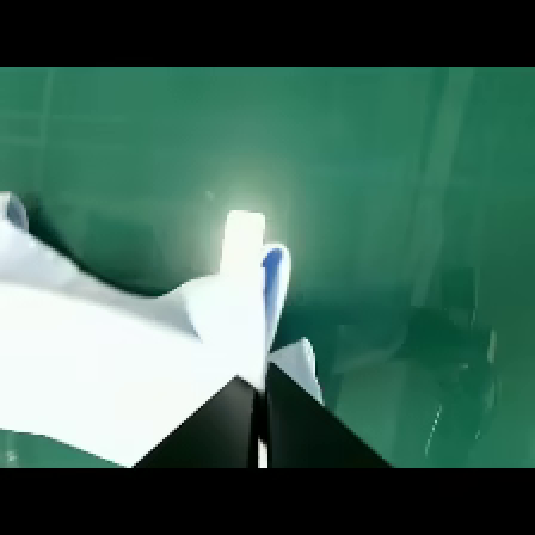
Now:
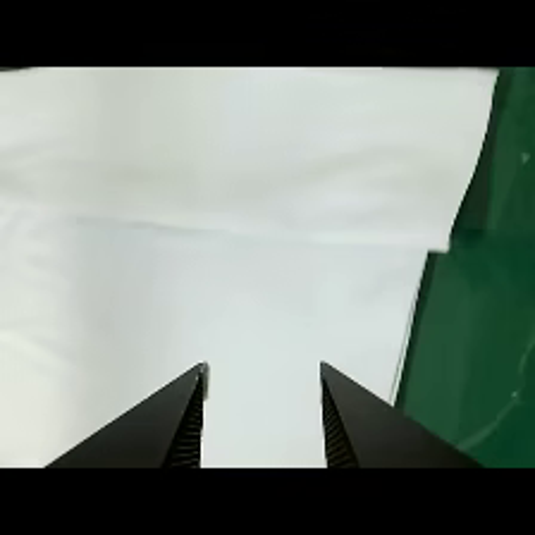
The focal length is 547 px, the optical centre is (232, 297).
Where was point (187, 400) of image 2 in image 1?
on the gripper
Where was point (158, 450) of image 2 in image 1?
on the gripper
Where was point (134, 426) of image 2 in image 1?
on the gripper
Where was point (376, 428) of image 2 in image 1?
on the gripper
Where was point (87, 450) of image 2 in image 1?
on the gripper
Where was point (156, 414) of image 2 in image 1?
on the gripper
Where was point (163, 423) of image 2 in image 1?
on the gripper
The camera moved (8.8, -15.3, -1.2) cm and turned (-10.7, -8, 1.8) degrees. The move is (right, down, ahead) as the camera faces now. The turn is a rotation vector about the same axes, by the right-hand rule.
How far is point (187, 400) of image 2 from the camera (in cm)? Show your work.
In image 1: it moves with the camera, so can't triangulate
Depth by eye ≈ 13.5 cm
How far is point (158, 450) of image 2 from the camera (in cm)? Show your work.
In image 1: it moves with the camera, so can't triangulate
Depth by eye ≈ 11.0 cm
